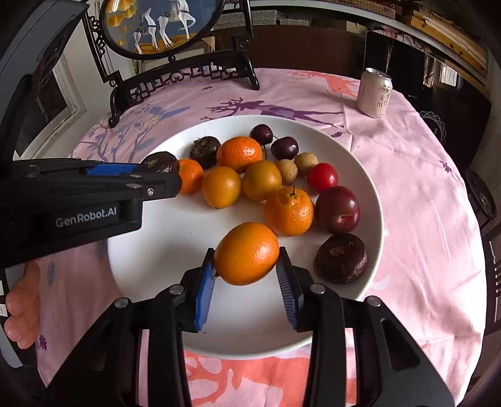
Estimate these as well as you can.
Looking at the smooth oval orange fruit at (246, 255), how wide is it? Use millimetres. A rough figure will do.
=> About 39 mm.
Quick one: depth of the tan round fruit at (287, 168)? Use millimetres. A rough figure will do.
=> About 178 mm.
